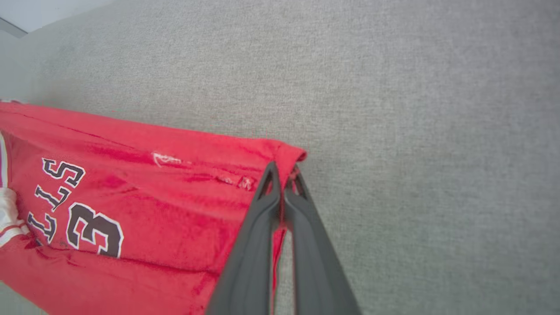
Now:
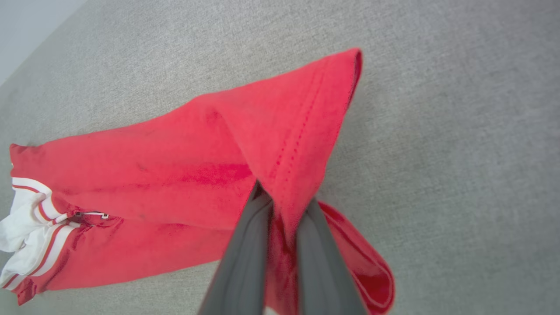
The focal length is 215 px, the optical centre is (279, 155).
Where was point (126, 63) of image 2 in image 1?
[233, 107]
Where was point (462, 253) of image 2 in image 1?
out of view
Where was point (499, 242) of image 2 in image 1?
out of view
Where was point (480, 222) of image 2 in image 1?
out of view
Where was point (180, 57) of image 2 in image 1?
[313, 142]
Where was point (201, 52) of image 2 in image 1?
[346, 153]
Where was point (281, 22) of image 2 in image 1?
[467, 173]
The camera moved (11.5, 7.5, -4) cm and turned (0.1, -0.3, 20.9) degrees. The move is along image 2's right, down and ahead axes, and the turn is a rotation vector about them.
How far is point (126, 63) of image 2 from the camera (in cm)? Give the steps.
In image 1: (233, 107)
Lens distortion: small
Without the rotation = (233, 107) rotated by (-0.1, 0.3, -20.9) degrees = (220, 127)
Parallax in x = 220 - 126 = 94 px
Pixels from centre = 220 - 279 = -59 px
Depth = (focal length * move right - pixels from centre * move ahead) / parallax = (215 * 11.5 - (-59) * (-4)) / 94 = (2472.5 - 236) / 94 = 2236.5 / 94 = 23.8 cm
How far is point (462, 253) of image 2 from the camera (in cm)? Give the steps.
In image 1: out of view, so can't triangulate
Depth by eye: about 12.1 cm
